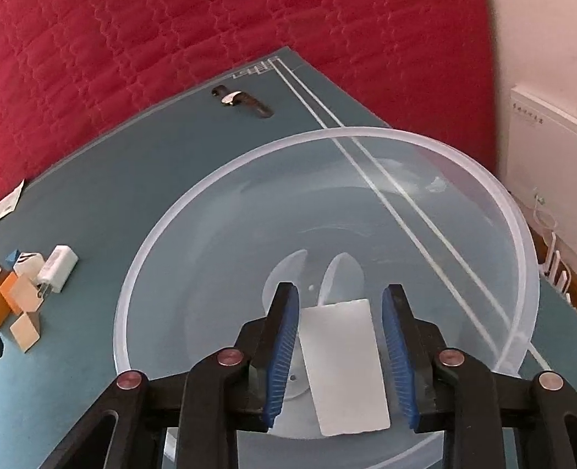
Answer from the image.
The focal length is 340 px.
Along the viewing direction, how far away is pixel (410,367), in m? It's about 0.077 metres away.
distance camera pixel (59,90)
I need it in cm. The depth is 51.6 centimetres.
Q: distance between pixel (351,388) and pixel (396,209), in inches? It comes to 5.0 inches.
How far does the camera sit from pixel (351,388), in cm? It's about 12.2 centimetres away.
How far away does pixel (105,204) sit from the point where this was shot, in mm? About 366 millimetres from the camera.
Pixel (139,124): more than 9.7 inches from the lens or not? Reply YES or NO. YES.
